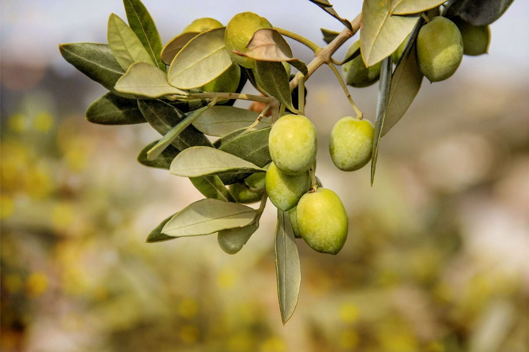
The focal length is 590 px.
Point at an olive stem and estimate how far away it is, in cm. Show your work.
Pixel: (345, 90)
Endpoints: (329, 61), (361, 119)
Span in pixels = sqrt((361 - 329)^2 + (119 - 61)^2) = 66 px
True span: about 2.4 cm
Depth = focal length * true span / span in pixels = 590 * 2.4 / 66 = 21.5 cm
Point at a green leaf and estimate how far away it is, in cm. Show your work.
Pixel: (381, 110)
Endpoints: (370, 184), (389, 55)
Span in pixels = sqrt((389 - 370)^2 + (184 - 55)^2) = 130 px
True span: about 4.5 cm
Depth = focal length * true span / span in pixels = 590 * 4.5 / 130 = 20.4 cm
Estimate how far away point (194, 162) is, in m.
0.19
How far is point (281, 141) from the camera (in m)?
0.19
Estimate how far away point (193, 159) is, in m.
0.19
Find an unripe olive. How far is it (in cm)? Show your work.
Pixel: (322, 220)
Endpoints: (314, 191), (332, 254)
Span in pixels = sqrt((332 - 314)^2 + (254 - 191)^2) = 66 px
True span: about 2.3 cm
Depth = focal length * true span / span in pixels = 590 * 2.3 / 66 = 20.6 cm
